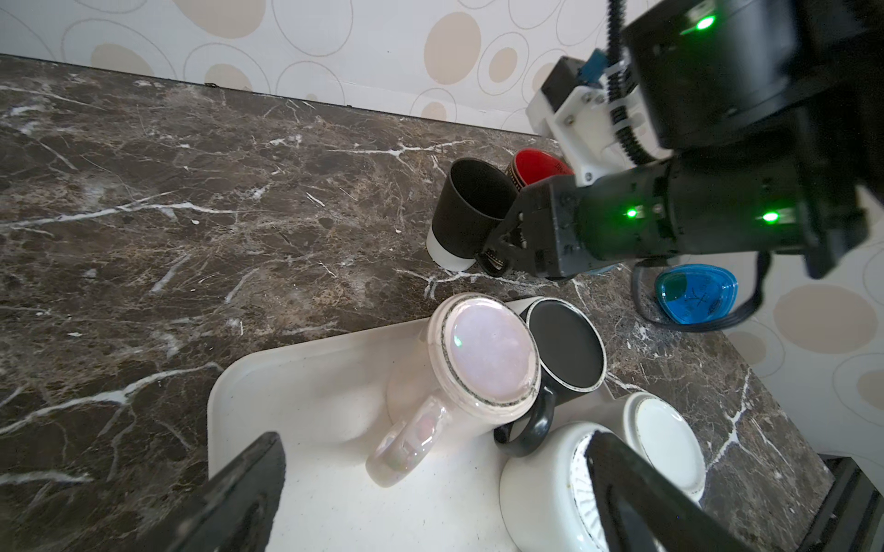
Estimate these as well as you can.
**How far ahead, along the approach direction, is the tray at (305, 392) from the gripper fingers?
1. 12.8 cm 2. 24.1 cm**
1

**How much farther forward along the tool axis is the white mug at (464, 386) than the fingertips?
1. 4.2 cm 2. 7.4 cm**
2

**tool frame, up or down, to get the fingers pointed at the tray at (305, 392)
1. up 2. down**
2

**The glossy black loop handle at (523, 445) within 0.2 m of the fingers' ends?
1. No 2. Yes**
2

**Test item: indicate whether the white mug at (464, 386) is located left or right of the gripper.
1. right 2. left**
1

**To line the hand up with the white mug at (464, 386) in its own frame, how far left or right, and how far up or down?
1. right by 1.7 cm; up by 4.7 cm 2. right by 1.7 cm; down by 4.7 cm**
2

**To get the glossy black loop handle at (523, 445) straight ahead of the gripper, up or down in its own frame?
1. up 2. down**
2

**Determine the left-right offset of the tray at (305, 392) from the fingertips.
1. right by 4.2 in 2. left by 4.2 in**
2

